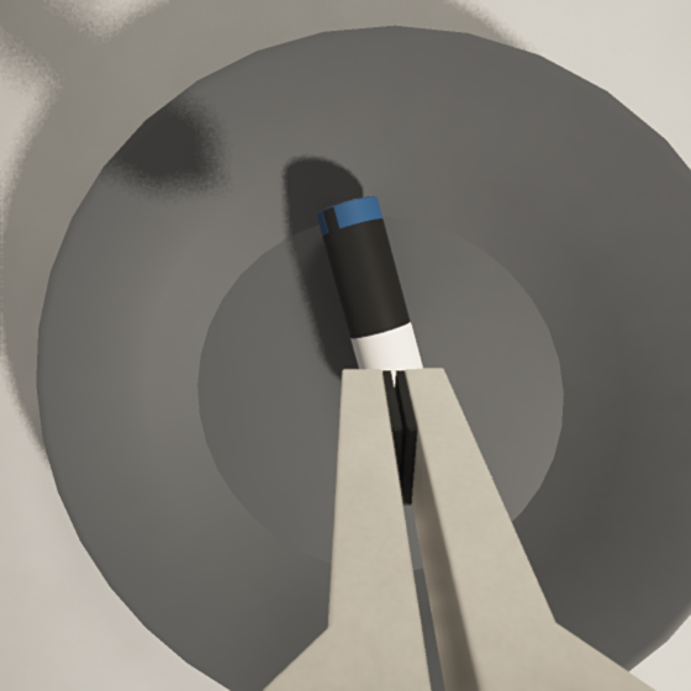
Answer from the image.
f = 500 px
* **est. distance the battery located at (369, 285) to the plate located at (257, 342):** 49 millimetres
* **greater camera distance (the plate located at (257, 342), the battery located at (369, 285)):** the plate
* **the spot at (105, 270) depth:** 155 millimetres
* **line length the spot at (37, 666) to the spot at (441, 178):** 250 millimetres
